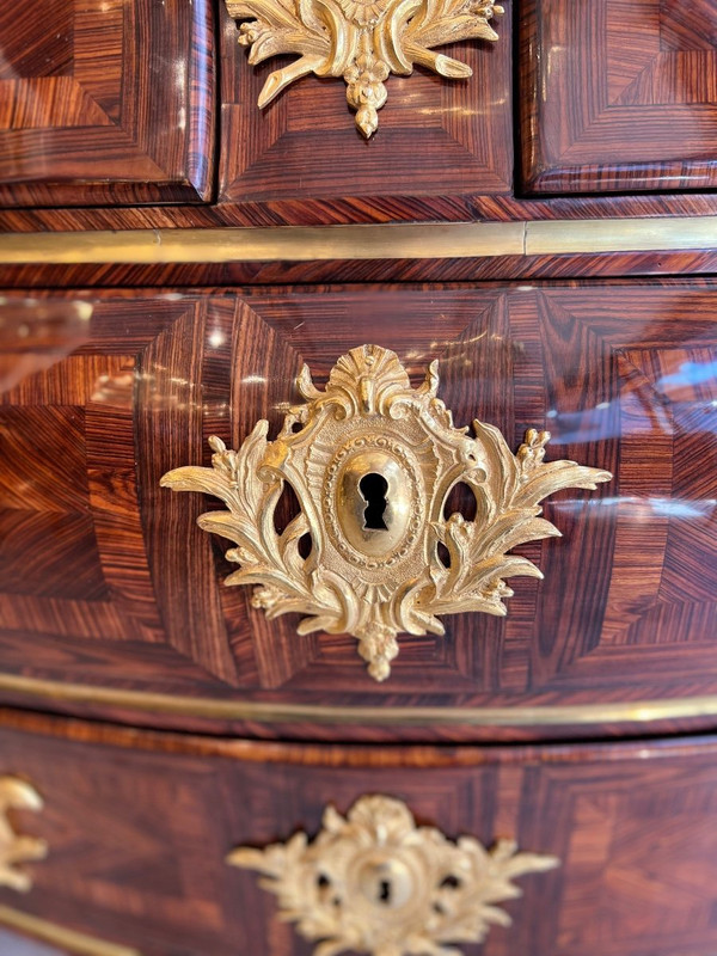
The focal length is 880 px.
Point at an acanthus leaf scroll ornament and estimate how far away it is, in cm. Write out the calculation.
Position in the image: (380, 507)
Edge pixels: (161, 482), (610, 478)
Apparent size = sqrt((610 - 161)^2 + (482 - 478)^2) = 449 px
True size: about 15.5 cm
Distance = focal length * true size / apparent size = 880 * 15.5 / 449 = 30.4 cm
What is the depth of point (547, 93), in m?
0.294
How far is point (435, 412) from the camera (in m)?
0.297
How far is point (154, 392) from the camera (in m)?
0.310
